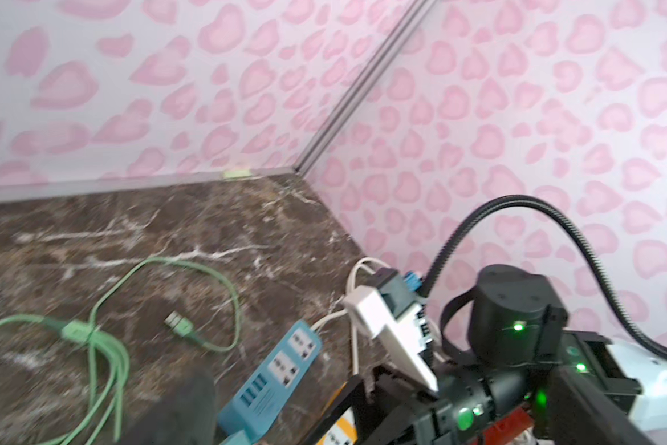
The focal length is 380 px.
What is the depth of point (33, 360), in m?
0.339
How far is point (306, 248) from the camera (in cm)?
73.0
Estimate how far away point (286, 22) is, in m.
0.604
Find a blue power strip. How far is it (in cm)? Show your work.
Position in the image: (259, 400)
Opposite edges: (256, 369), (289, 397)
Apparent size = √((289 − 256)² + (397 − 369)²) = 43 px
Physical size ≈ 4.9 cm
Depth = focal length × physical size ÷ apparent size = 380 × 4.9 ÷ 43 = 43.3 cm
